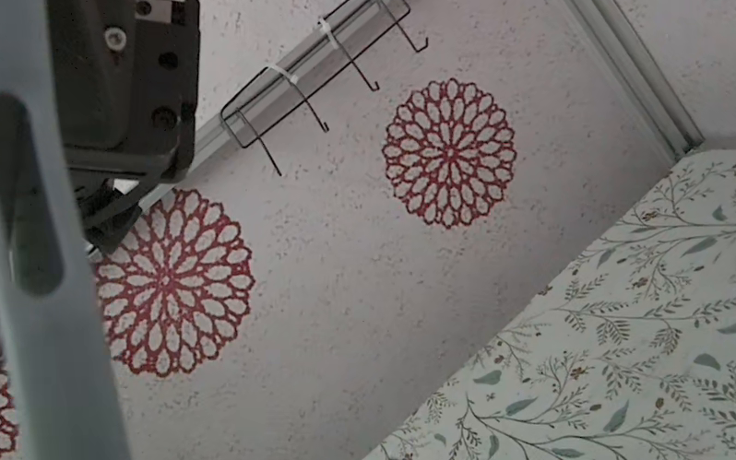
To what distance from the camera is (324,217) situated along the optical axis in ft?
2.474

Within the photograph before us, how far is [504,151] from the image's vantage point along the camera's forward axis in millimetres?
820

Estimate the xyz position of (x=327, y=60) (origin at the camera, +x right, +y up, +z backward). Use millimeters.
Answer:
(-51, 187, -715)

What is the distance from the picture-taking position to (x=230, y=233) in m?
0.718

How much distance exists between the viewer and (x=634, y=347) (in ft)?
2.042

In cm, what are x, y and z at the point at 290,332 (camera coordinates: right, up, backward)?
(-9.9, -11.2, -75.7)

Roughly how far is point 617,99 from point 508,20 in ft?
0.564

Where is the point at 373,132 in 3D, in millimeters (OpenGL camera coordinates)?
(0, 113, -761)

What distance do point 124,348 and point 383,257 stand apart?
0.325m

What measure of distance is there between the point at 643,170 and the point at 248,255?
1.691 ft

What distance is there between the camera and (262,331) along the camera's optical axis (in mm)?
745

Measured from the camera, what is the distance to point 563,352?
0.675 m

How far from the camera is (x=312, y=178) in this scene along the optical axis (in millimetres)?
743

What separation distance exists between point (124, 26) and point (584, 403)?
21.19 inches

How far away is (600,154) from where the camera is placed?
0.861 metres

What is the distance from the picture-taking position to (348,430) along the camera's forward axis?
2.605 ft
